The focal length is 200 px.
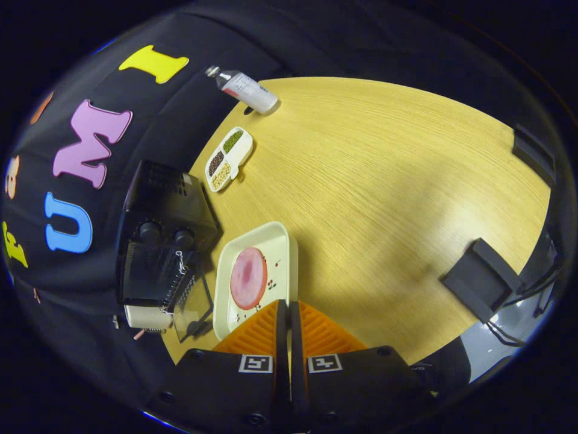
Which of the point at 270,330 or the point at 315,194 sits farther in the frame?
the point at 315,194

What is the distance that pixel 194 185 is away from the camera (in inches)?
17.03

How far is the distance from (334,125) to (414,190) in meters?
0.173

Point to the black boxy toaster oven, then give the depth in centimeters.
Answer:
[164,242], 29.3 centimeters

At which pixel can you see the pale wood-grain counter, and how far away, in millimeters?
(377,193), 208 millimeters

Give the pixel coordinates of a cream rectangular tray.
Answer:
[281, 242]

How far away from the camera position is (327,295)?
21.4 centimetres

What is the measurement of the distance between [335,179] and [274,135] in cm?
19.0

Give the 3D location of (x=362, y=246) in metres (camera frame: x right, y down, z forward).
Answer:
(0.081, 0.036, 0.204)

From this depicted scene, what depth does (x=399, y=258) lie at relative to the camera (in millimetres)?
174

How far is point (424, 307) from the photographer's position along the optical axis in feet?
0.457

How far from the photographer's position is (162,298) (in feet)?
1.279

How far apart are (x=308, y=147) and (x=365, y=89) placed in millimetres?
162

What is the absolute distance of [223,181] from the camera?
0.403 m

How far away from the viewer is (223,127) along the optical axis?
549mm

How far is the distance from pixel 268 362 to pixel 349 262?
0.554ft

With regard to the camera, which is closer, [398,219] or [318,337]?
[318,337]

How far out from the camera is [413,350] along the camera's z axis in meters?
0.124

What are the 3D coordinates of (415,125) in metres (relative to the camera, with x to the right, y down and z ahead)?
(0.159, -0.136, 0.186)

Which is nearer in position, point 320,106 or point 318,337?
point 318,337
